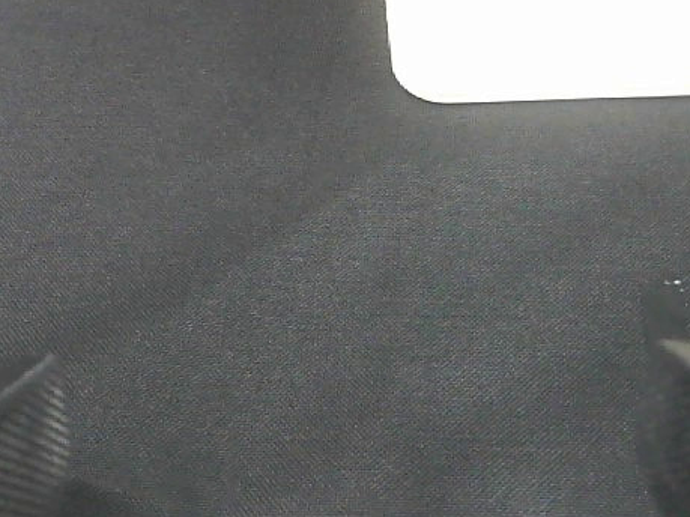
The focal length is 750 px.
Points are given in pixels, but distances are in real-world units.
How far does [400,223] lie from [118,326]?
145mm

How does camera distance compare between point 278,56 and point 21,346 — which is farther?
point 278,56

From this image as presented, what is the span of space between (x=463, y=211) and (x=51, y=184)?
216 mm

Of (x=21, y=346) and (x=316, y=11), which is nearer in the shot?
(x=21, y=346)

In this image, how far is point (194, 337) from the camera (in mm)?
346

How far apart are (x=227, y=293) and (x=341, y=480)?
0.337 feet

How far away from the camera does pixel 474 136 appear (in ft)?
1.354

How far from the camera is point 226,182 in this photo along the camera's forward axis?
0.398 metres

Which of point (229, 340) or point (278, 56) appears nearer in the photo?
point (229, 340)

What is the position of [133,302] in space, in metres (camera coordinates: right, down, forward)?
(-0.099, 0.021, 0.356)

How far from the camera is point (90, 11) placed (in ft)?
1.562

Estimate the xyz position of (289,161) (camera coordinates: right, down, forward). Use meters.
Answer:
(-0.030, -0.053, 0.405)

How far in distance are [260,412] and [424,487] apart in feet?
0.245

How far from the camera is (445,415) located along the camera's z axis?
0.325 metres

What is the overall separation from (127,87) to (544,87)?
0.240m

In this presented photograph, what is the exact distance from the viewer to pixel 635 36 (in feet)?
1.219

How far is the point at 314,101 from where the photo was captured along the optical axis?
43.1 cm

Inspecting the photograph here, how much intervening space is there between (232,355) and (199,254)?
5.9cm

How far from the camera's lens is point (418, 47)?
14.96 inches

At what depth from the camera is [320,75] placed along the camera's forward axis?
44.3cm

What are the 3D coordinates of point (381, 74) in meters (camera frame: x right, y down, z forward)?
(0.022, -0.110, 0.443)
